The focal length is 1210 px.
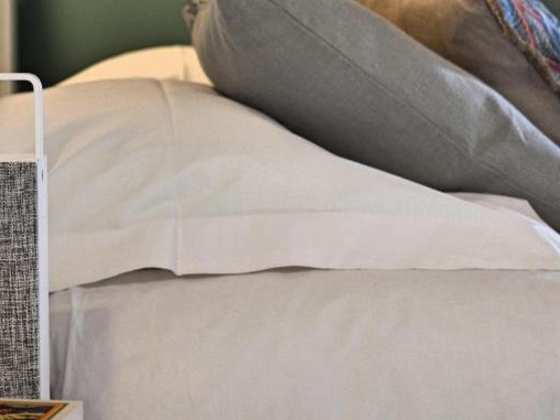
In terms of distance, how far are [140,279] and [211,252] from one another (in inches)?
2.8

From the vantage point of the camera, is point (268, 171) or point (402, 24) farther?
point (402, 24)

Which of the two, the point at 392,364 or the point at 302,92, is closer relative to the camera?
the point at 392,364

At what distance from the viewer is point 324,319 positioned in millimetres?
1053

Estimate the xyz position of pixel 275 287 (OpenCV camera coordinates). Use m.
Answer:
(0.00, 0.07, 1.09)

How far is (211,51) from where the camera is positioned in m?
1.37

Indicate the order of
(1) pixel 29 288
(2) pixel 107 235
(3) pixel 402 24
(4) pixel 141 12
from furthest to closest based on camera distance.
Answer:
(4) pixel 141 12 > (3) pixel 402 24 > (2) pixel 107 235 > (1) pixel 29 288

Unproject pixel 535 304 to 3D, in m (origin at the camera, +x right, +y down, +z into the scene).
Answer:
(0.22, 0.08, 1.08)

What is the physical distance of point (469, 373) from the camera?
1.03 m

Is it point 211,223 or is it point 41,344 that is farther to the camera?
point 211,223

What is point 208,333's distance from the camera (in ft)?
3.43

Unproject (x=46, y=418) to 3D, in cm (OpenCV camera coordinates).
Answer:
(-15, 14, 77)

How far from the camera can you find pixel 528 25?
4.70 feet

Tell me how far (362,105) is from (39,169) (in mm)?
484

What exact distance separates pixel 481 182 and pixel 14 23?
1.25 metres

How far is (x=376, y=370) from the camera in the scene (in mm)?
1027

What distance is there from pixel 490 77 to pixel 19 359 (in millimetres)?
748

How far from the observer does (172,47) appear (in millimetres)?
2230

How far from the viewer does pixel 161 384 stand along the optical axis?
102cm

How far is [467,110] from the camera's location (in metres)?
1.29

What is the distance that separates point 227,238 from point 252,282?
0.05 meters

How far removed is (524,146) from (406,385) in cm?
39

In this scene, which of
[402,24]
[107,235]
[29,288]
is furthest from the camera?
[402,24]
